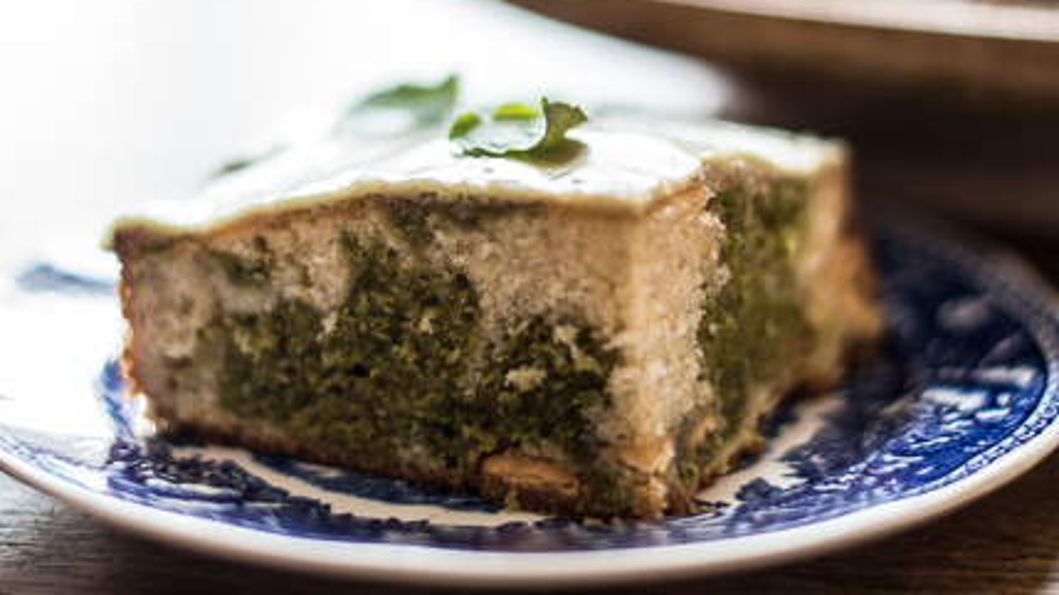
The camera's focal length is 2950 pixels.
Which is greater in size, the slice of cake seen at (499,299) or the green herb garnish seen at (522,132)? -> slice of cake
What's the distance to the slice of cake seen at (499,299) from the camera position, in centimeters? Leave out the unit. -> 41.1
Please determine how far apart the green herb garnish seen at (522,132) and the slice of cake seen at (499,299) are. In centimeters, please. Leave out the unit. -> 2.7
